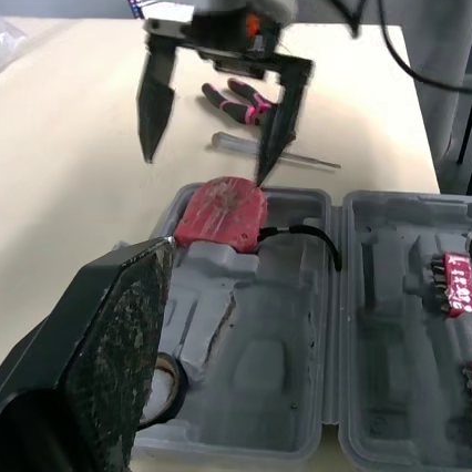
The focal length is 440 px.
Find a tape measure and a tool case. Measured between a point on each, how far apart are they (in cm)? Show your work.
Tape measure: pixel (222, 214), depth ≈ 31.1 cm
Tool case: pixel (260, 383), depth ≈ 21.8 cm
Difference in the image plane ≈ 8.9 cm
Depth difference = 31.1 - 21.8 = 9.3 cm
Distance = sqrt(difference in the image plane^2 + depth difference^2) = sqrt(8.9^2 + 9.3^2) = 12.9 cm
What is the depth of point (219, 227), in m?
0.301
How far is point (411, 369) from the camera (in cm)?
21.9
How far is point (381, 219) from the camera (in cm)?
31.4
